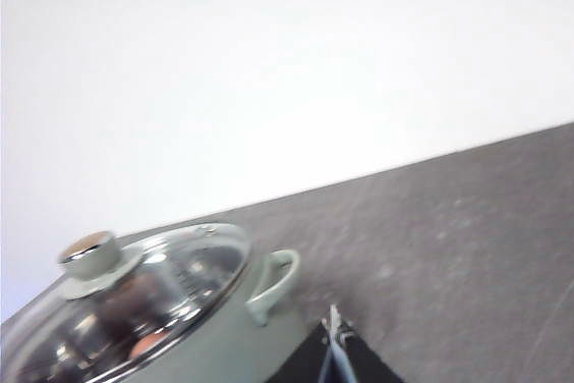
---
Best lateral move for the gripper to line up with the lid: left.
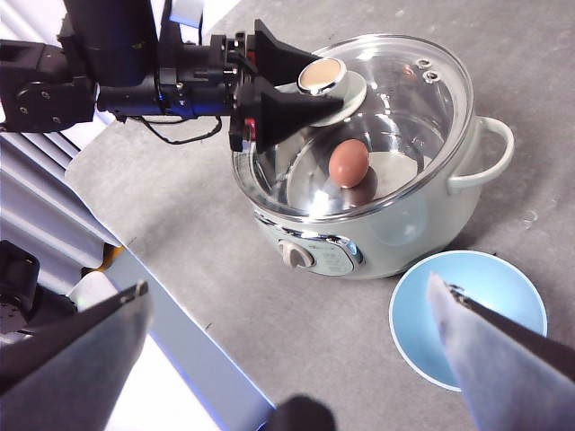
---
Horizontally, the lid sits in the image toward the right.
